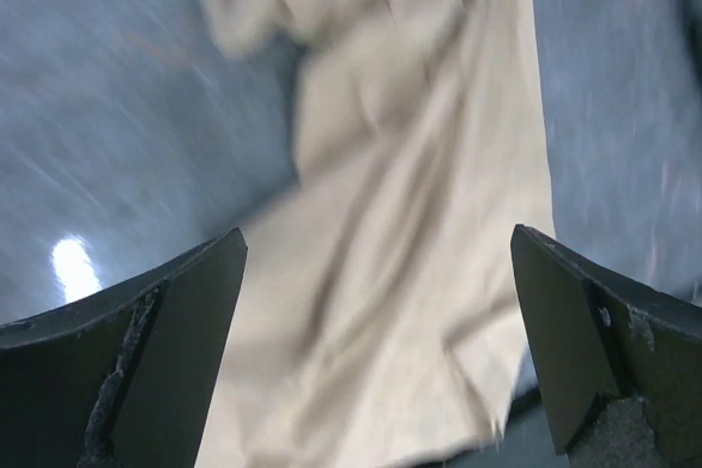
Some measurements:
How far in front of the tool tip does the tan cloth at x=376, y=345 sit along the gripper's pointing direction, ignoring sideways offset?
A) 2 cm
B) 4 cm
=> B) 4 cm
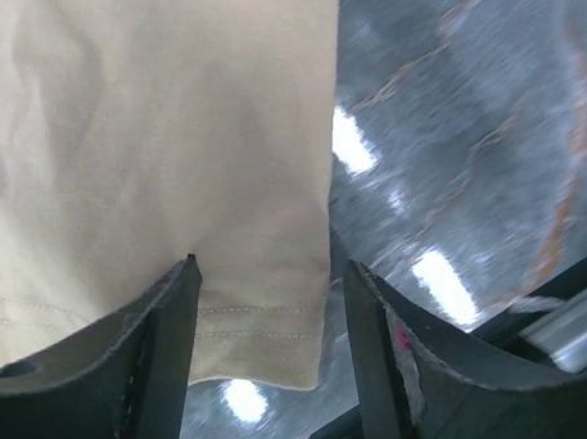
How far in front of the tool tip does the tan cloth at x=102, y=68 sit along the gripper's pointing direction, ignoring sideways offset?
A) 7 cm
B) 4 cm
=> B) 4 cm
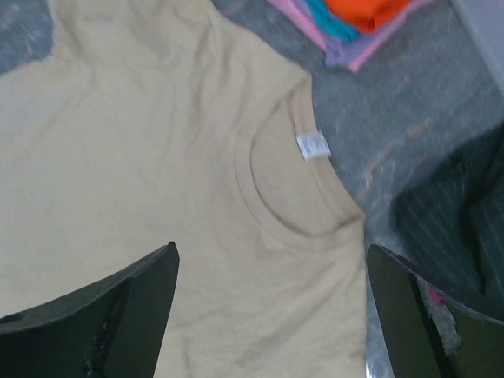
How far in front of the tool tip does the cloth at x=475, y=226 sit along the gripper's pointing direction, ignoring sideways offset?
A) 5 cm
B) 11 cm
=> B) 11 cm
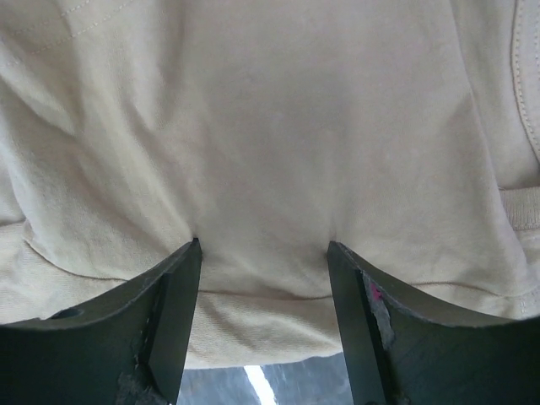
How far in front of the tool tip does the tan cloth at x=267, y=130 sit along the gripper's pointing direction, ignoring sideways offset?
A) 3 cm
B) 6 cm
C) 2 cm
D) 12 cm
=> A) 3 cm
